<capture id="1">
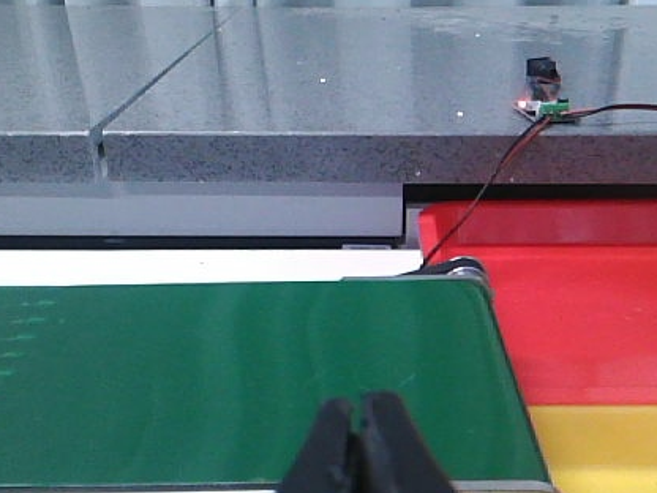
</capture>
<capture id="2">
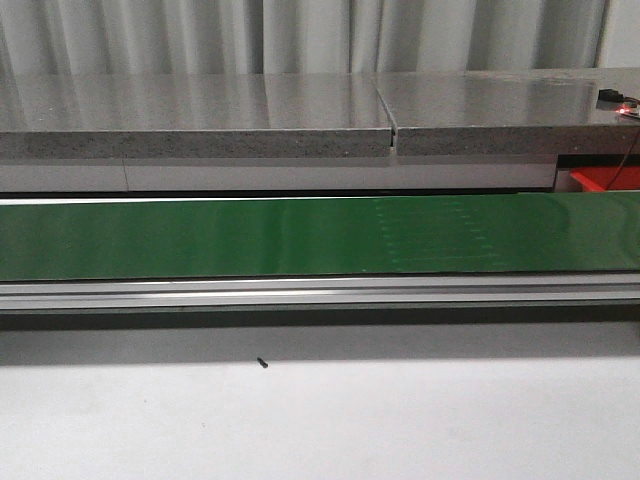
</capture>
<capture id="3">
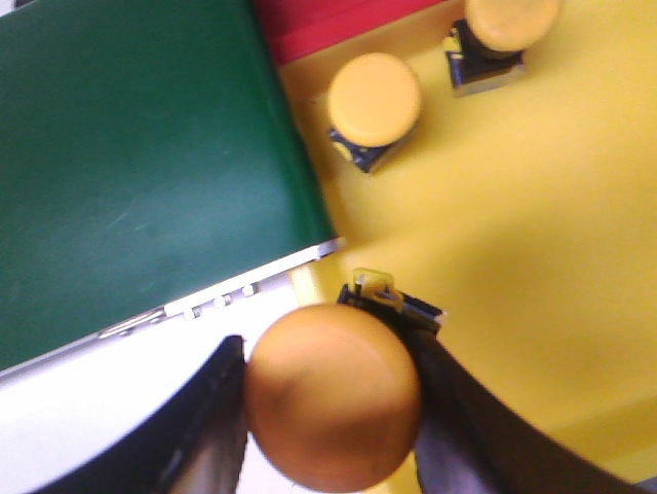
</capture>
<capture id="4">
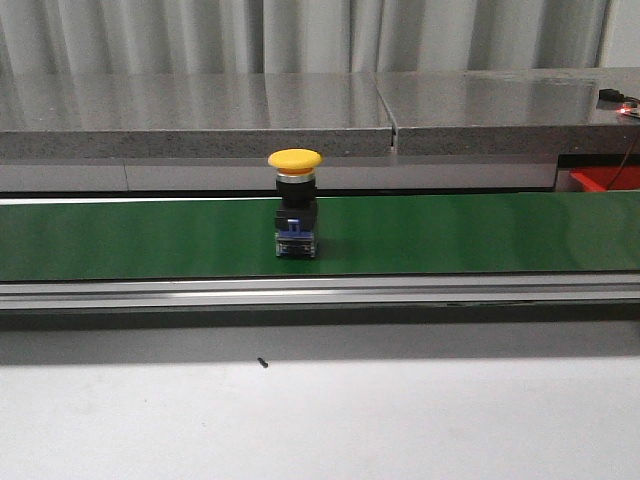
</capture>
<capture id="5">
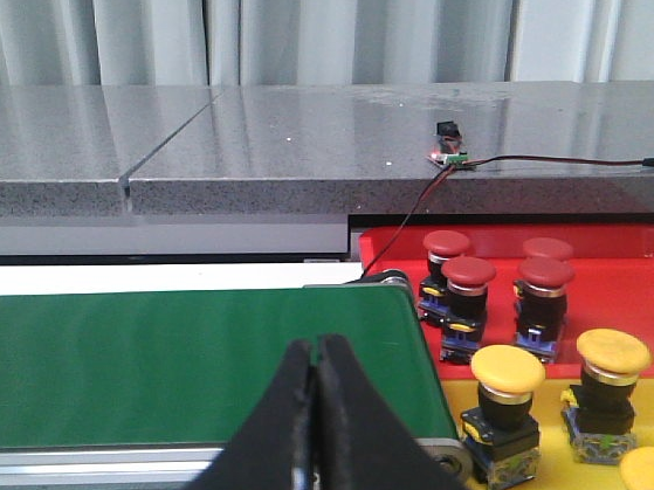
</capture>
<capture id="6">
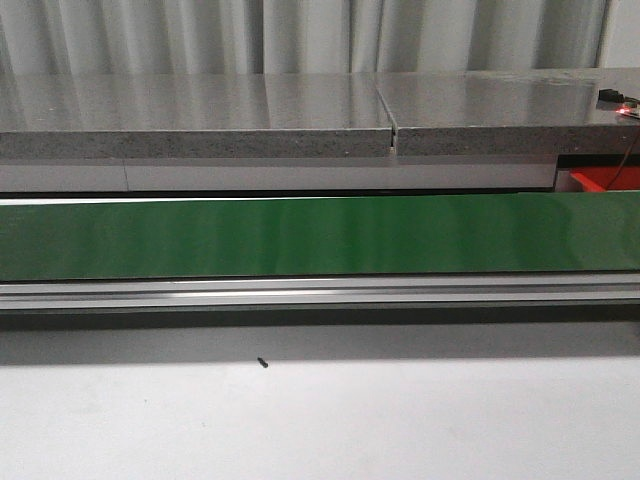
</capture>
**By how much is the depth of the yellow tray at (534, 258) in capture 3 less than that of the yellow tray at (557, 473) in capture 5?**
7.5 centimetres

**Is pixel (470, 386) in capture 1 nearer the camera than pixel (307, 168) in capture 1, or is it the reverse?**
pixel (470, 386) in capture 1

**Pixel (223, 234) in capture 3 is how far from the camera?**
21.8 centimetres

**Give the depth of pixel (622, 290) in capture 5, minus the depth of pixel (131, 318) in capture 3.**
32.5 centimetres

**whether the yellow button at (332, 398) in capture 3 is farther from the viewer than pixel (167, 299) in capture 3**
no

